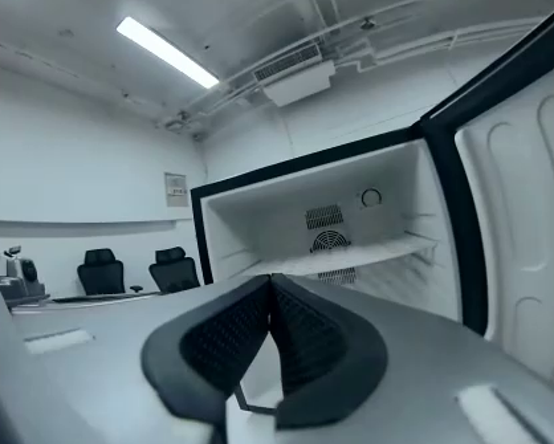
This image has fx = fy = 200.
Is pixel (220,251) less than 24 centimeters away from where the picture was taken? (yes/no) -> no
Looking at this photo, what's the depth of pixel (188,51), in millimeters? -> 1809 millimeters
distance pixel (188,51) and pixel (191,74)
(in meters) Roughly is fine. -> 0.58 meters
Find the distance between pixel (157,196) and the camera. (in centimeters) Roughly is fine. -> 271 centimeters
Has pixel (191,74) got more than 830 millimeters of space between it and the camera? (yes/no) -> yes
